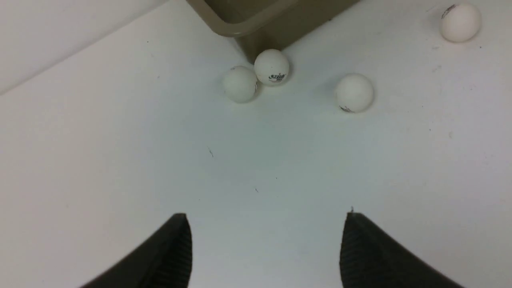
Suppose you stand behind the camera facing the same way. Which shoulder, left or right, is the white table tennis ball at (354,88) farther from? left
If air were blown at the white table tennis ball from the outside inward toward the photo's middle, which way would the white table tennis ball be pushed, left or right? left
